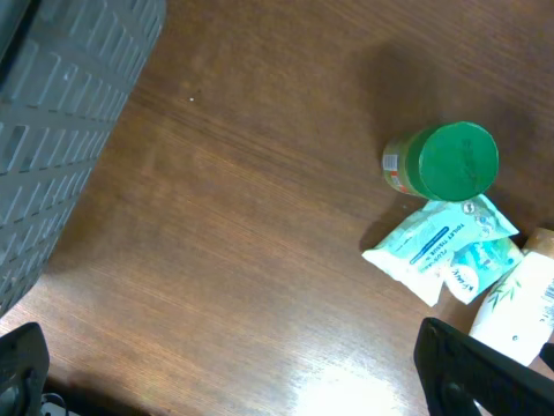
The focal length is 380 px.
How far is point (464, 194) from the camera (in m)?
0.31
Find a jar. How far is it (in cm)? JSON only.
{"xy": [442, 161], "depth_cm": 30.5}
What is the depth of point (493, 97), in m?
0.38
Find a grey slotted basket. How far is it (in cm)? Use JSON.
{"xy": [10, 148], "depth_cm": 18.2}
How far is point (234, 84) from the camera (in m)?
0.38
